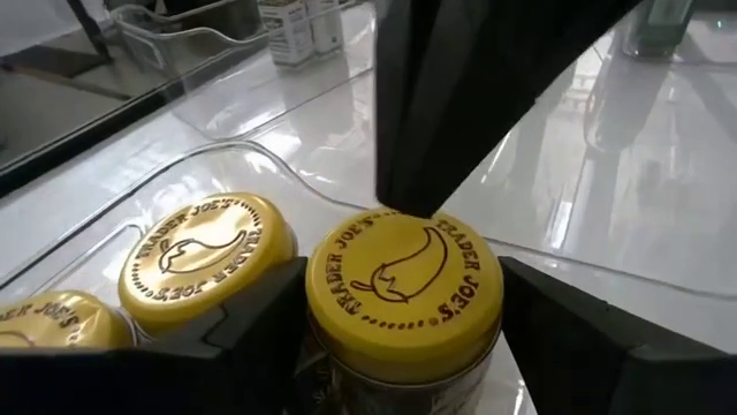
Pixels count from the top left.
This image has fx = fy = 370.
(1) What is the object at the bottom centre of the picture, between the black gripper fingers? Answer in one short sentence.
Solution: It is a Trader Joe's container with a yellow lid.
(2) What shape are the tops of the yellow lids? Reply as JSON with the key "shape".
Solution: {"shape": "round"}
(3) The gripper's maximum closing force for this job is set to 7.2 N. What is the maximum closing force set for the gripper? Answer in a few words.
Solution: 7.2 N
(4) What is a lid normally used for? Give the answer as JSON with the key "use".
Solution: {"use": "closing a container"}
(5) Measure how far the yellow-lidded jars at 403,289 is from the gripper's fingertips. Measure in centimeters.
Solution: Roughly 2.2cm.
